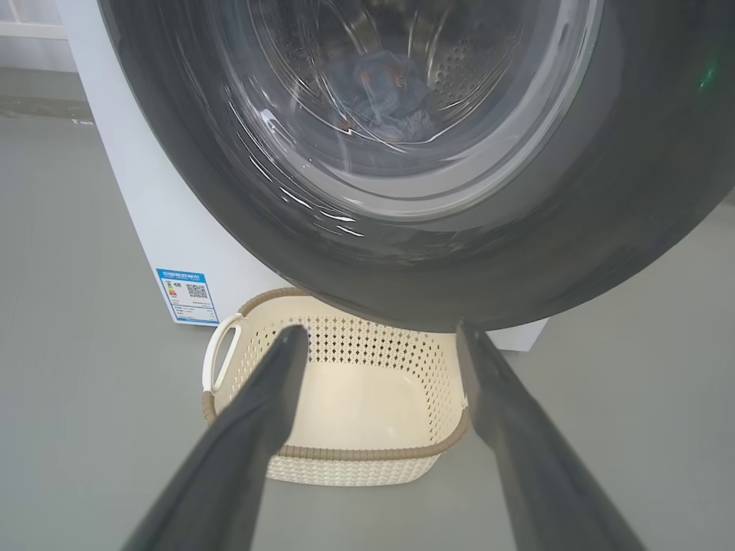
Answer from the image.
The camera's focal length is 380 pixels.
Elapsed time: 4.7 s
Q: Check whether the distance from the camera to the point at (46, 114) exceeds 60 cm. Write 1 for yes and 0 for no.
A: 1
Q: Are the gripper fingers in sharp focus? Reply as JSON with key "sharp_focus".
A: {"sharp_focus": false}
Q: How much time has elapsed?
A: The elapsed time is 4.7 s.
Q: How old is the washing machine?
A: Can't tell from the photo.
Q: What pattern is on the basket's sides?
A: The basket's sides are covered in rows of small holes.
